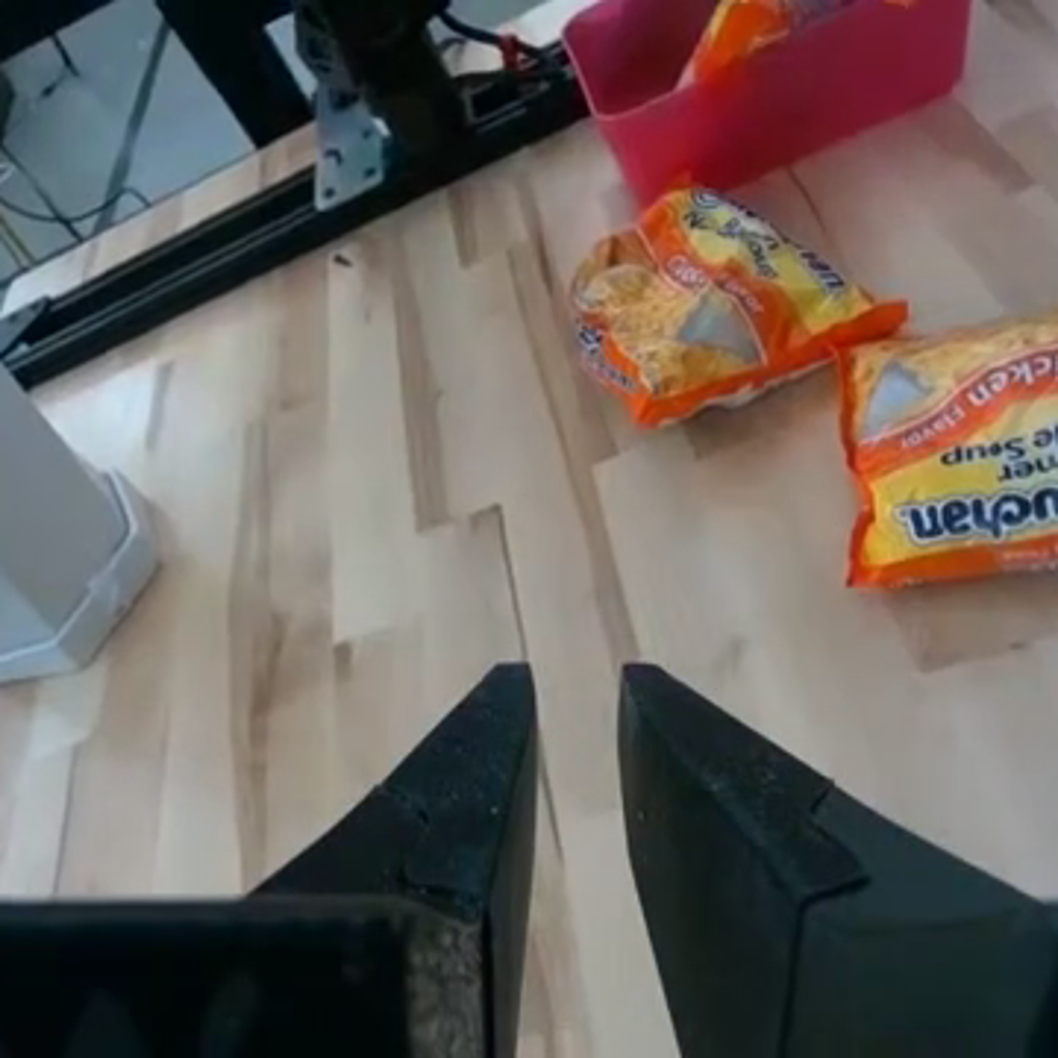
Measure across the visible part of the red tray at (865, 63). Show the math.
Physical span ~ 17.5 cm
Opposite edges: (589, 101), (930, 101)
Span in the image = 930 - 589 = 341 px
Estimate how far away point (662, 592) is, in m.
0.367
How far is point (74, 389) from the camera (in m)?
0.660
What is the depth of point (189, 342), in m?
0.631
